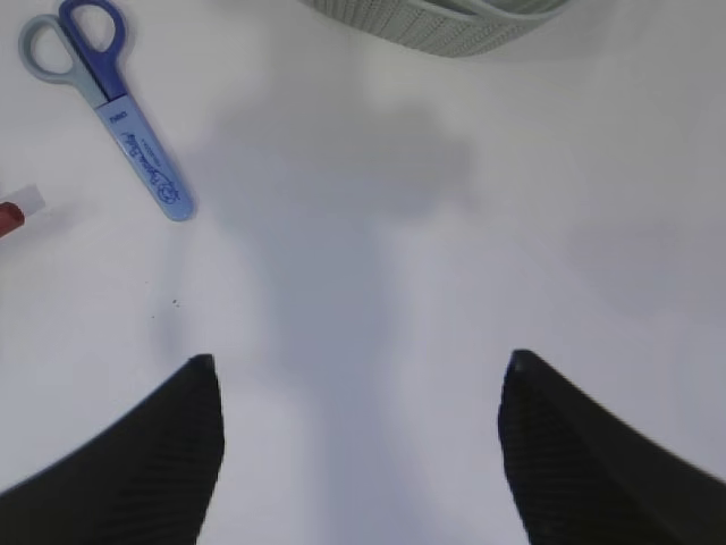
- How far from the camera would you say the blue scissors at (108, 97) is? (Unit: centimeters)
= 28.6
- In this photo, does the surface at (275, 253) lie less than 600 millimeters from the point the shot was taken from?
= Yes
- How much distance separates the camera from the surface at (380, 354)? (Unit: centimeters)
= 31.4
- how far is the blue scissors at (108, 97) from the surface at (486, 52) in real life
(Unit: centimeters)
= 20.9
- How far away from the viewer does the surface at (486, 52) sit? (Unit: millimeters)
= 326
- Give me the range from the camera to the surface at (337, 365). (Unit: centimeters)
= 31.0
